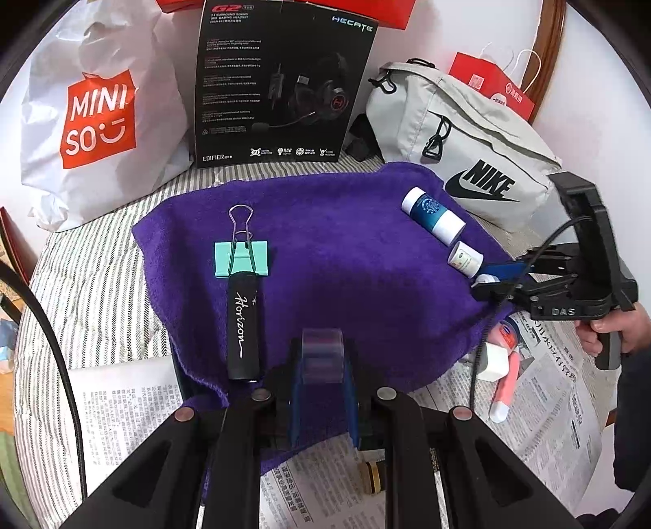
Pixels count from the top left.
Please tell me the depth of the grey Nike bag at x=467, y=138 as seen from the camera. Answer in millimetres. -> 267 mm.
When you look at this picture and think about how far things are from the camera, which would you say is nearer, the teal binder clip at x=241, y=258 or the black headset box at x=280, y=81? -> the teal binder clip
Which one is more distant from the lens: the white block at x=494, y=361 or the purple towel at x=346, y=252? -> I'd go with the purple towel.
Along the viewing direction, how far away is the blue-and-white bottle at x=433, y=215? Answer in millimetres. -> It's about 255 mm away.
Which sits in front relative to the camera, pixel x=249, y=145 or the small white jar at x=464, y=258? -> The small white jar at x=464, y=258, it seems.
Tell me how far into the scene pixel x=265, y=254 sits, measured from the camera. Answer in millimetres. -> Its depth is about 187 mm.
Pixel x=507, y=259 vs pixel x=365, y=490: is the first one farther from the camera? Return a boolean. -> True
